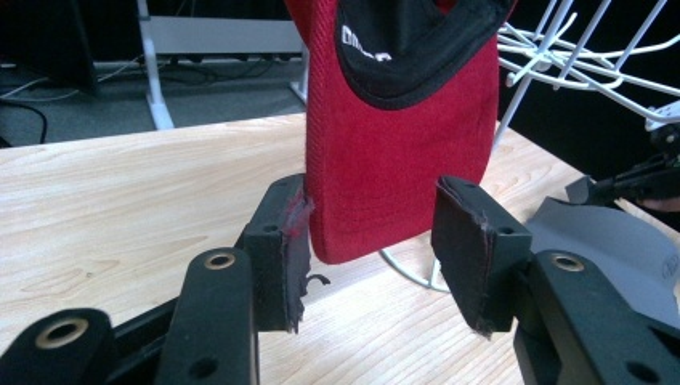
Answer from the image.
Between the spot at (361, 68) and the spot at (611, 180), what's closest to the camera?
The spot at (361, 68)
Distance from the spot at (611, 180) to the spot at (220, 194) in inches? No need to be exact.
18 in
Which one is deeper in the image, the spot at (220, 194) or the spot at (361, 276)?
The spot at (220, 194)
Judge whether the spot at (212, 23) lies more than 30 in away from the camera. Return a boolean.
True
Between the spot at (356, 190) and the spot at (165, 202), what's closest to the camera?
The spot at (356, 190)
